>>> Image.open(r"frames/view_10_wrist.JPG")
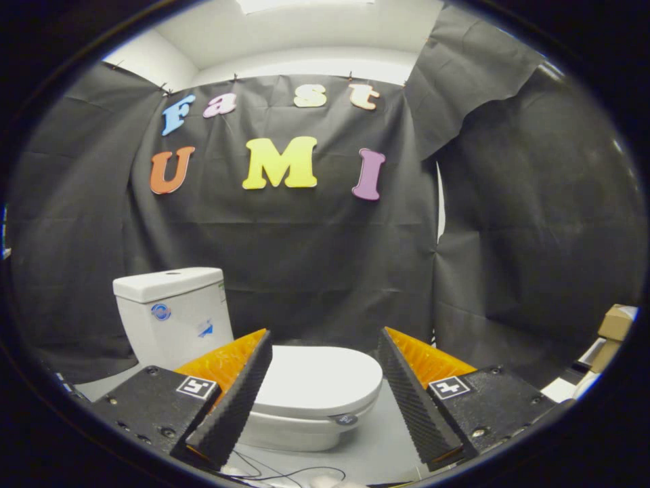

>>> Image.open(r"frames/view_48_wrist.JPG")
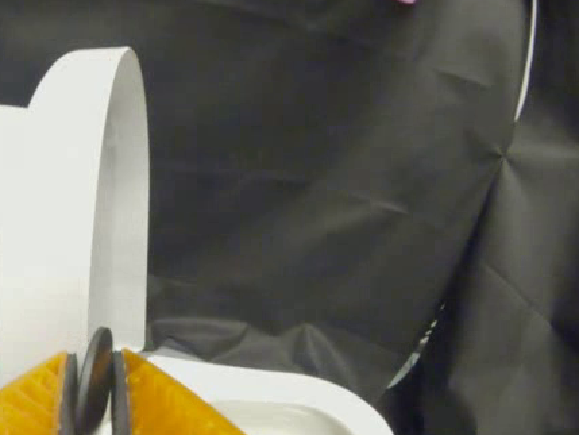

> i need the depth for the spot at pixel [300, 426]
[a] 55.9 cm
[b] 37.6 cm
a
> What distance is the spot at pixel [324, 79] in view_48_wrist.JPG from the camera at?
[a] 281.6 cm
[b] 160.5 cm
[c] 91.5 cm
c
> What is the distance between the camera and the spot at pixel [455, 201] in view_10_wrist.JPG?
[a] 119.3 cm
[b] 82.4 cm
b
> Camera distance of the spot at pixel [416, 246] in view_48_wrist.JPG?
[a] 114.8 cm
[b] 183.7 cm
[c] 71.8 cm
a
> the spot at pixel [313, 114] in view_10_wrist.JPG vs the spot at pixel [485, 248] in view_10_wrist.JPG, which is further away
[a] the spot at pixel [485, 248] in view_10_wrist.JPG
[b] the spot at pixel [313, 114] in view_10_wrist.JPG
b
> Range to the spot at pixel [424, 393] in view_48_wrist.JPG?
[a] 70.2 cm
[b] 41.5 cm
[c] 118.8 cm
c
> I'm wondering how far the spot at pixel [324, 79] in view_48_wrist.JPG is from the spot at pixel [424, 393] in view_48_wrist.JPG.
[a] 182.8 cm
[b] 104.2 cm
b
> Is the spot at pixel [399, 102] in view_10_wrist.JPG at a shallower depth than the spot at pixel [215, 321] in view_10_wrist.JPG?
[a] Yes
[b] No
b
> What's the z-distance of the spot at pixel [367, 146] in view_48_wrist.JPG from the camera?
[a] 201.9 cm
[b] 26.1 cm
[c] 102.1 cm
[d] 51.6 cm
c
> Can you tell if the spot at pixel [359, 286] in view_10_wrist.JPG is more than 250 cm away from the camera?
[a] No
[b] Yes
a
